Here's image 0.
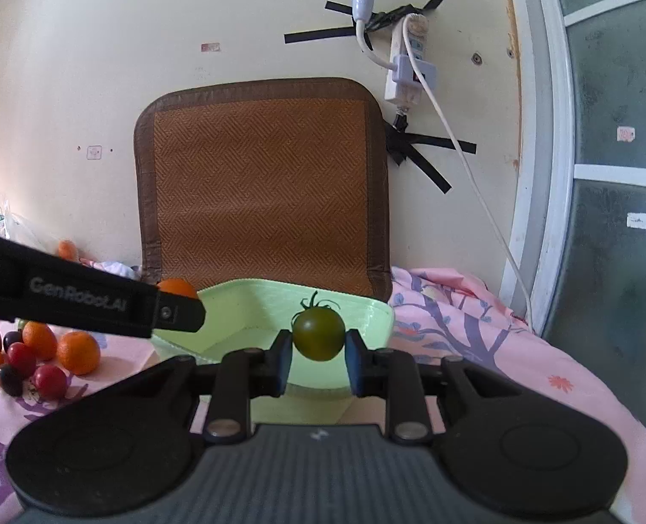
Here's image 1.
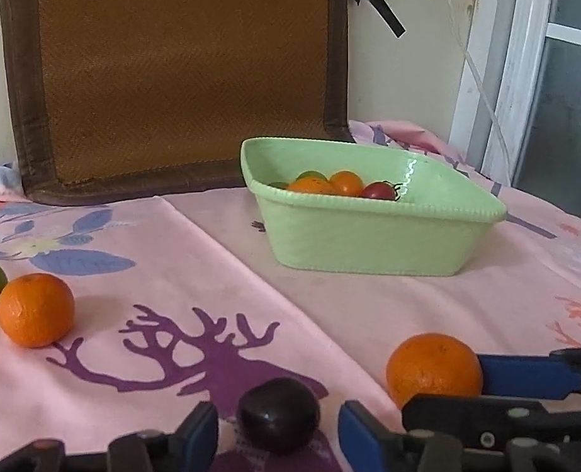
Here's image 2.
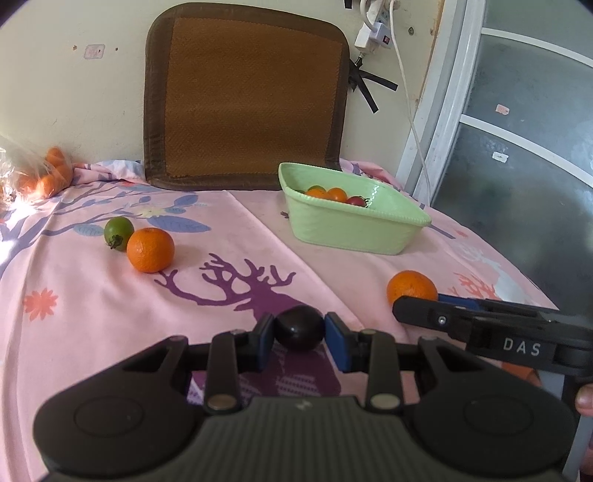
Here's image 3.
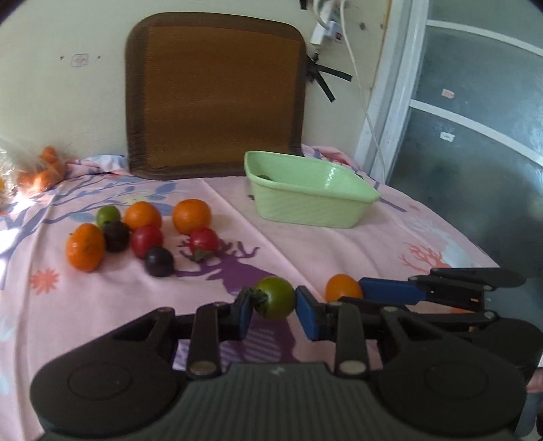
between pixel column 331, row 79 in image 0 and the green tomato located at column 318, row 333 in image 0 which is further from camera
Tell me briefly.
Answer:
Probably pixel column 331, row 79 in image 0.
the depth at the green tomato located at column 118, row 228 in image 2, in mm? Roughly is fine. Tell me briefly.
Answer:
Depth: 188 mm.
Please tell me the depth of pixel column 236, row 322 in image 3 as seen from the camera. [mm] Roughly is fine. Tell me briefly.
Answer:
101 mm from the camera.
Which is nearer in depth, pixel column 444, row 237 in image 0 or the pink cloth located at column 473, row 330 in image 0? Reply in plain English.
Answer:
Looks like the pink cloth located at column 473, row 330 in image 0.
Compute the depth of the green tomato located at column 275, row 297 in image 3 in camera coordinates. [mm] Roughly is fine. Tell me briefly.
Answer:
Roughly 138 mm.
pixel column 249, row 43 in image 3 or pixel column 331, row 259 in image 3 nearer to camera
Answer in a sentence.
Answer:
I'd say pixel column 331, row 259 in image 3.
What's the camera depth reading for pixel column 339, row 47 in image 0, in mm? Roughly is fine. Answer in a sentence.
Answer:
I'd say 414 mm.
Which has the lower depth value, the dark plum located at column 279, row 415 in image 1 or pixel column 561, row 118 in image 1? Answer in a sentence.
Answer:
It's the dark plum located at column 279, row 415 in image 1.
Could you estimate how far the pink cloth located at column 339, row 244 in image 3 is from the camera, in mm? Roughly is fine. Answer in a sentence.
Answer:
Its depth is about 281 mm.
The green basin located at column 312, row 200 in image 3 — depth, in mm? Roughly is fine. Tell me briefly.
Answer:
Around 281 mm.
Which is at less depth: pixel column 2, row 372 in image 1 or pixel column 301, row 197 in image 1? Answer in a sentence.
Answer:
Pixel column 2, row 372 in image 1 is closer.
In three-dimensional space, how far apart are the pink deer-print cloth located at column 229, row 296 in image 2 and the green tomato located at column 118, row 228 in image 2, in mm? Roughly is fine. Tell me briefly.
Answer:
Best guess: 111 mm.
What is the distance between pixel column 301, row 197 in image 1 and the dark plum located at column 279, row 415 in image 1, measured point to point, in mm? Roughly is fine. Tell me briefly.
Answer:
Just about 132 mm.
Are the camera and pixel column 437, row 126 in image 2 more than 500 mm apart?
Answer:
Yes
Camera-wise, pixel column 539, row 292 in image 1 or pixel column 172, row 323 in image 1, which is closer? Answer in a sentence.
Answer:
Pixel column 172, row 323 in image 1 is the nearer one.
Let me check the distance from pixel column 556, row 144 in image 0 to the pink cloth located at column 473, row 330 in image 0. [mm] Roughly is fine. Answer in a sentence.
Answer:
The distance is about 365 mm.
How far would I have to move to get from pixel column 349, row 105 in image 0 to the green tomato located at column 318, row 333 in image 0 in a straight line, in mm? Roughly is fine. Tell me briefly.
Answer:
Around 387 mm, point to point.
